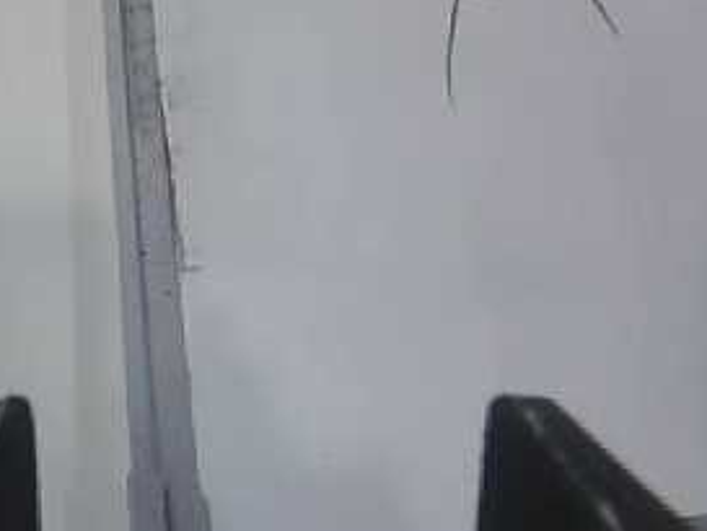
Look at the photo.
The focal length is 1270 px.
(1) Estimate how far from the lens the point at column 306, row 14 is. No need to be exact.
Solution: Maybe 446 millimeters.
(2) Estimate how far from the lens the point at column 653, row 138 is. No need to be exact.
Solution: Maybe 413 millimeters.
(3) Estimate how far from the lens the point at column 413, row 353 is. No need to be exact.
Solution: Maybe 367 millimeters.
